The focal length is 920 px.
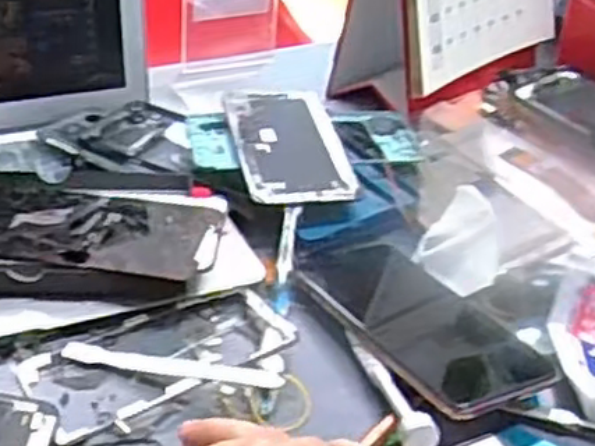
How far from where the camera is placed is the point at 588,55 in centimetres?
83.7

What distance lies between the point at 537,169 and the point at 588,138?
0.051 meters

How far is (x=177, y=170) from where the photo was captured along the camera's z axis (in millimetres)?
627

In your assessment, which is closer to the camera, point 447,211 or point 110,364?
point 110,364

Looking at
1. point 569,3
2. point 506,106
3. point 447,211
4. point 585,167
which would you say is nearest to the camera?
point 447,211

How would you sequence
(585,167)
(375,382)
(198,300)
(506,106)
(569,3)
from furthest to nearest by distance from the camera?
(569,3)
(506,106)
(585,167)
(198,300)
(375,382)

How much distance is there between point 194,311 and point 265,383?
82mm

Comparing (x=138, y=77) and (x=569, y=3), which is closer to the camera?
(x=138, y=77)

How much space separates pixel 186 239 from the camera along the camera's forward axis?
536 millimetres

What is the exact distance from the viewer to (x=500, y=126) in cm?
71.8

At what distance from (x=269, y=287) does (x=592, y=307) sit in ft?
0.611

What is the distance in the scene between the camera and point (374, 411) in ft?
1.583

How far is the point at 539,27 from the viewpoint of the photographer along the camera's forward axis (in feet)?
2.751

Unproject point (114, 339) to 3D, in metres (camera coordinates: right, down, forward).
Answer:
(-0.101, 0.064, 0.514)

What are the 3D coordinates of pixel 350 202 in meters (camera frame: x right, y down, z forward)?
(0.035, -0.014, 0.619)

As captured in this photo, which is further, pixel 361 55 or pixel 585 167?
pixel 361 55

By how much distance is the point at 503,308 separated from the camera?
0.565m

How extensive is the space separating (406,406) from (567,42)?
0.510 m

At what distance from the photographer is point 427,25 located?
715 mm

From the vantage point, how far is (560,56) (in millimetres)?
867

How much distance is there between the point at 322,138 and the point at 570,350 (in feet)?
0.779

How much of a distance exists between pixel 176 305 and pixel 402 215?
0.550 feet

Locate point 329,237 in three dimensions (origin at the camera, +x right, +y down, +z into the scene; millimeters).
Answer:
(20, 9, 588)
